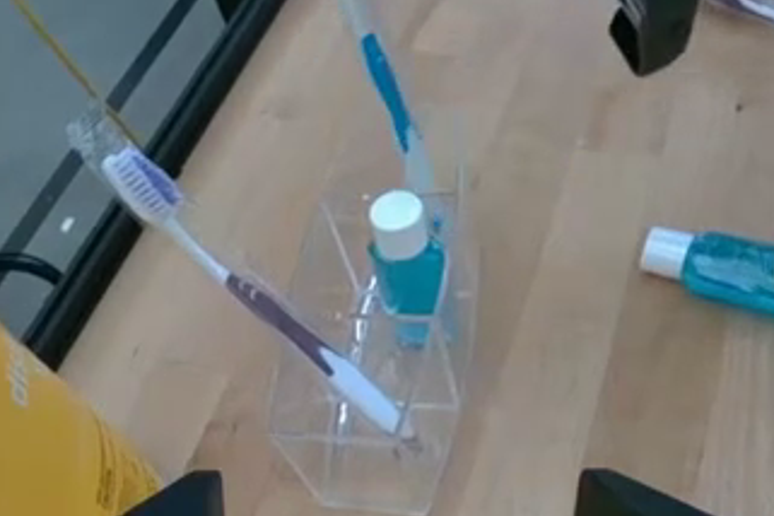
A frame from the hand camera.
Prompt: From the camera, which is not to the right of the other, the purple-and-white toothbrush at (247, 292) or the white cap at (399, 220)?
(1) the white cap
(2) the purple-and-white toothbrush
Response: 2

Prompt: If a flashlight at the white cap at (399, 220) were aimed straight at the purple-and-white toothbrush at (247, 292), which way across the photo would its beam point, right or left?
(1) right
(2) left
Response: 2

